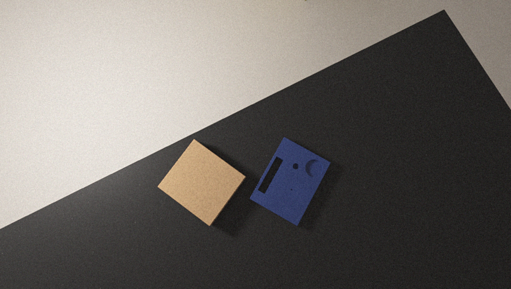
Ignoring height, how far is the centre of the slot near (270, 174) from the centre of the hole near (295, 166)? 0.070 m.
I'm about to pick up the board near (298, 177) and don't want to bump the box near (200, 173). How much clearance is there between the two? 0.036 m.
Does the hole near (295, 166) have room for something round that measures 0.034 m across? No.
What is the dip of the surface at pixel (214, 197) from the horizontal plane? 0 degrees.
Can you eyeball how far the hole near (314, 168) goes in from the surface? 0.006 m.
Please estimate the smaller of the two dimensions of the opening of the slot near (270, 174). 0.021 m.
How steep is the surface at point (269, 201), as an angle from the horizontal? 0 degrees.
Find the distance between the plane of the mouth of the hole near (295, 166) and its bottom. 0.012 m.
